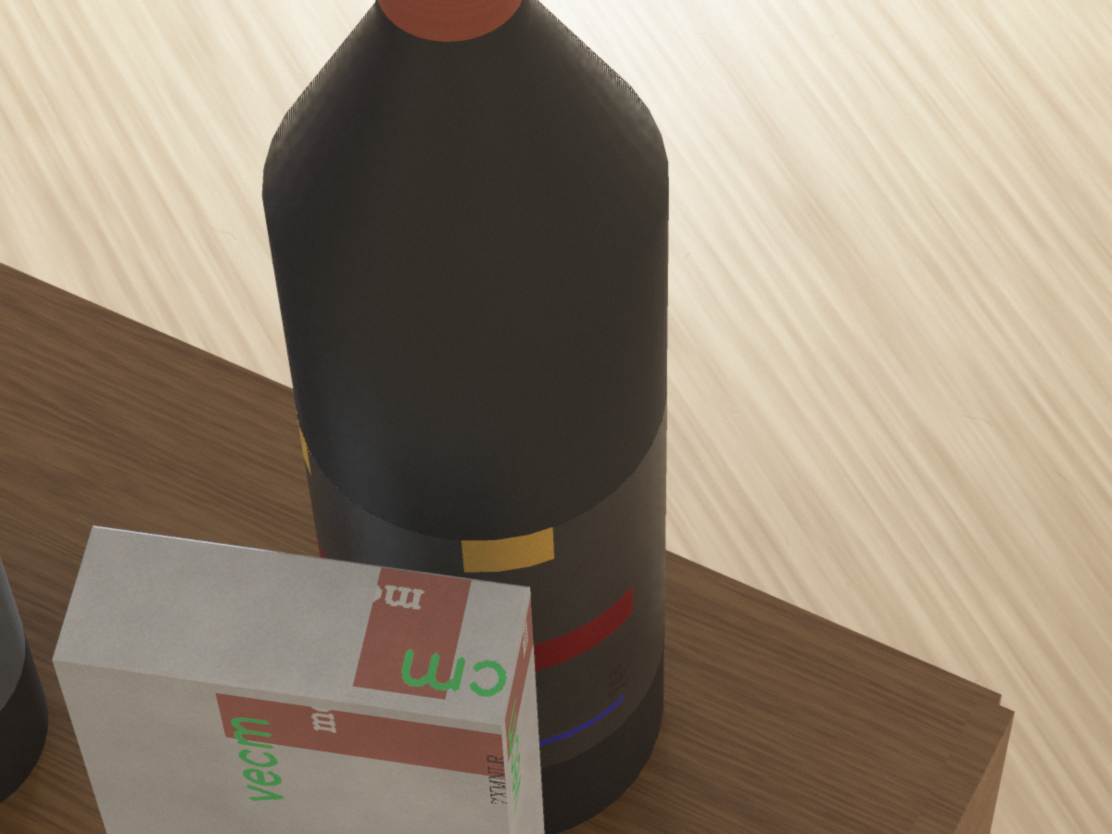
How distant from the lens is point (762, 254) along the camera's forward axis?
1.578 meters

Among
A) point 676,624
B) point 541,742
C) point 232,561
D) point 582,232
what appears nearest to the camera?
point 582,232

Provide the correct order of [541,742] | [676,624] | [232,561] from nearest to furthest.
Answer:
[232,561]
[541,742]
[676,624]

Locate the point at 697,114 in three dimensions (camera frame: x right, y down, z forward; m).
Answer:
(0.073, -0.156, 1.629)

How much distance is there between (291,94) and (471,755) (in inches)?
38.86

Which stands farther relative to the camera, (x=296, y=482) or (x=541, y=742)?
(x=296, y=482)

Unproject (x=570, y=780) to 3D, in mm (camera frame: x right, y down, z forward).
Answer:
(4, 95, 831)

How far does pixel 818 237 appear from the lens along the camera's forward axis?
158.3cm

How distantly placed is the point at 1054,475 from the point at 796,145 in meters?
0.231

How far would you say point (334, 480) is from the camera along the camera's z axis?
73.1cm

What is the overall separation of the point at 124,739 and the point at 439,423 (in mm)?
107

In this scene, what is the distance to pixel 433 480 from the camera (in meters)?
0.704

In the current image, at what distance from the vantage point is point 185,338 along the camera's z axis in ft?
5.109

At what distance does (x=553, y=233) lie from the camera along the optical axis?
65.2 centimetres

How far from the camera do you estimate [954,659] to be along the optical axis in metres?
1.447

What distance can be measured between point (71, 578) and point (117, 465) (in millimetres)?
39

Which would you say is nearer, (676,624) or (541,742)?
(541,742)

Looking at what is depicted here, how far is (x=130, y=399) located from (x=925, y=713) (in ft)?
0.825

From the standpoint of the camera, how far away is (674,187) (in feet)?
5.257

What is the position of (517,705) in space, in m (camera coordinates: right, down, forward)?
(-0.009, 0.064, 0.704)

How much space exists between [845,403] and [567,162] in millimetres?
889

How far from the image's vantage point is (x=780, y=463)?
150.8 centimetres
